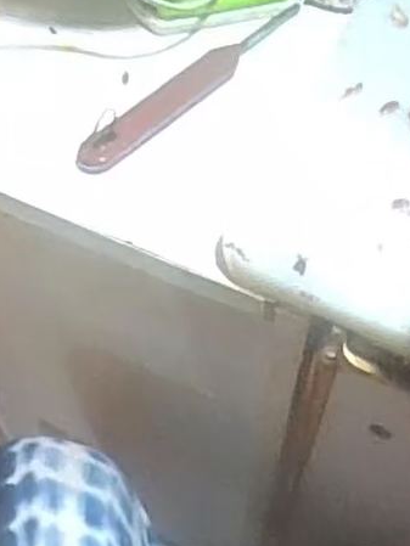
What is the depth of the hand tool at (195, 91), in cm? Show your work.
Edge pixels: (77, 168), (299, 3)
Real size parallel to the image plane ≈ 16.2 cm
Size in the image = √((299 - 77)² + (168 - 3)²) = 277 px
Focal length ≈ 850 px
Distance = focal length · real size / size in the image = 850 · 16.2 / 277 = 49.7 cm
